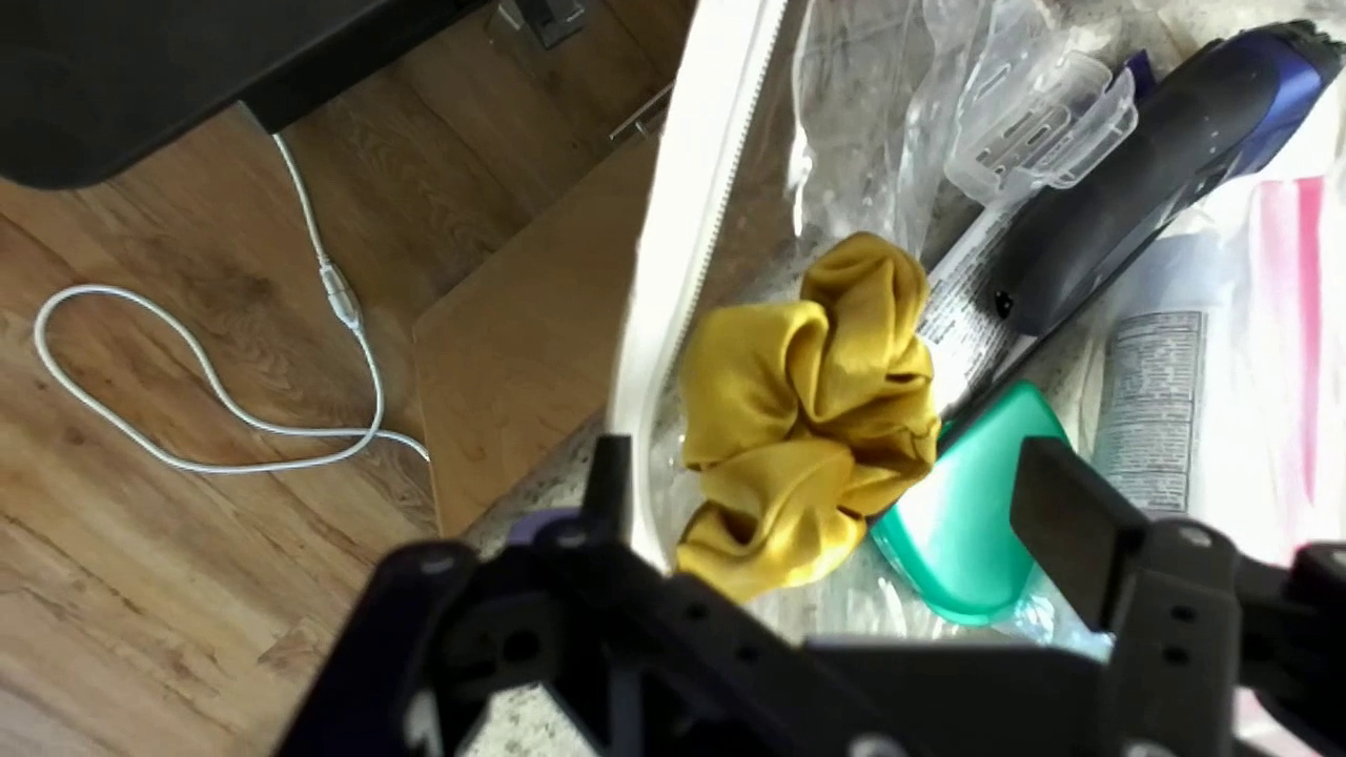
How much jaw opening does the gold scrunchie require?
A. 4.2 cm
B. 6.5 cm
B
the depth at the black trimmer?
A. 25.2 cm
B. 11.8 cm
A
Give me the range from the camera to the gold scrunchie.
A. 17.8 cm
B. 31.2 cm
A
